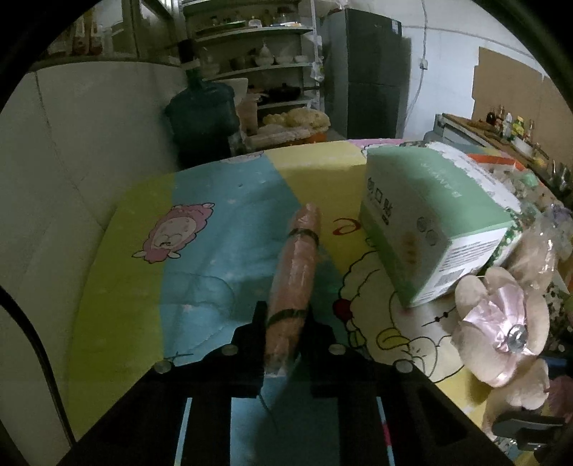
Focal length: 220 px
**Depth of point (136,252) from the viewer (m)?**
Close to 0.18 metres.

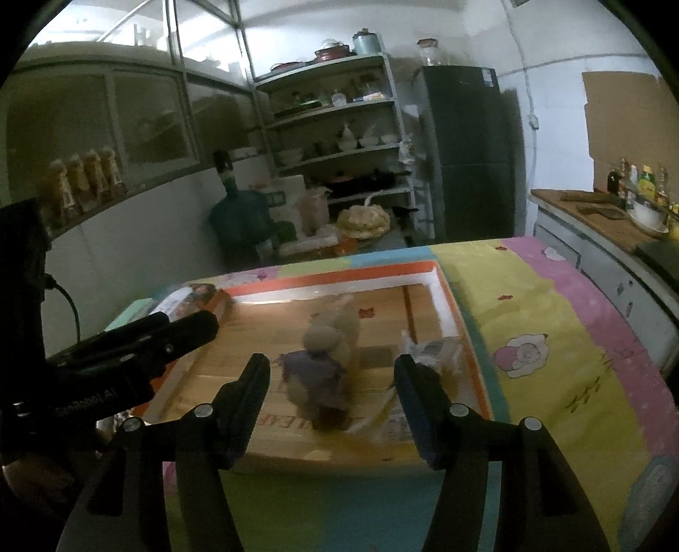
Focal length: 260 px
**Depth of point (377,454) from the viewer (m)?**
Close to 0.15 metres.

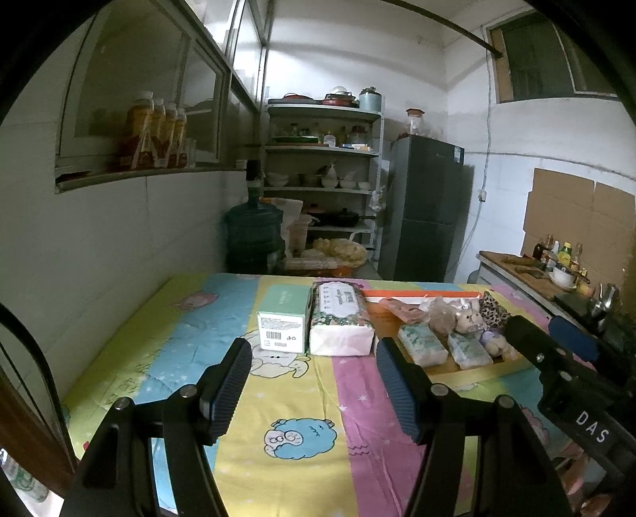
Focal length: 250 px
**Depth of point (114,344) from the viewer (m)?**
Close to 0.29 metres.

